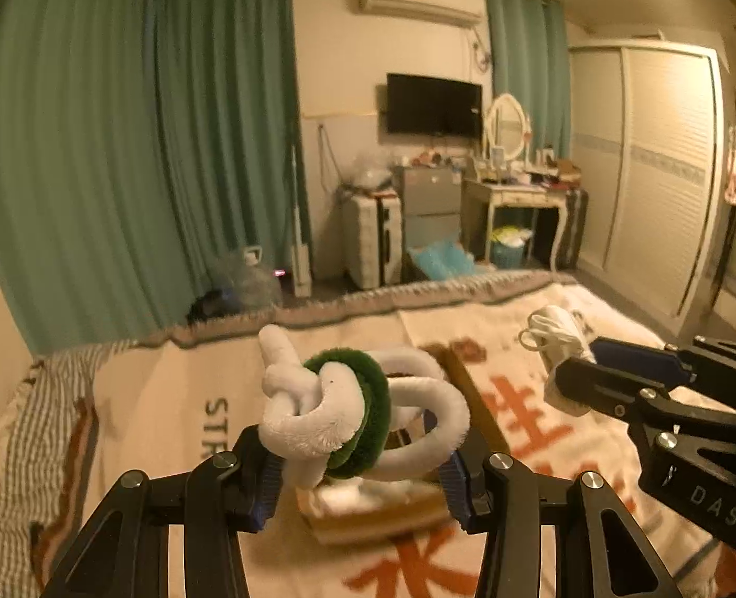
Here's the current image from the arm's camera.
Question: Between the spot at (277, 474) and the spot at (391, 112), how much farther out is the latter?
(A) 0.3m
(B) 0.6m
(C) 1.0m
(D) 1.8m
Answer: (D) 1.8m

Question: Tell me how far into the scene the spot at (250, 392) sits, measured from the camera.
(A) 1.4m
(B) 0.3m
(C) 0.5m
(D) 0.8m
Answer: (C) 0.5m

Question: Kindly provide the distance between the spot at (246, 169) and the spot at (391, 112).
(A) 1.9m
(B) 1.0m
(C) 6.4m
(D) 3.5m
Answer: (B) 1.0m

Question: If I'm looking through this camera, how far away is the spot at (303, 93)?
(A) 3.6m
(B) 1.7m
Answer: (B) 1.7m

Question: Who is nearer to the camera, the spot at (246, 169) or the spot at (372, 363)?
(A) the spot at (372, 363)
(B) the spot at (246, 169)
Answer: (A) the spot at (372, 363)

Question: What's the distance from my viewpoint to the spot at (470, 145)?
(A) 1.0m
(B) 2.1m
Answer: (B) 2.1m

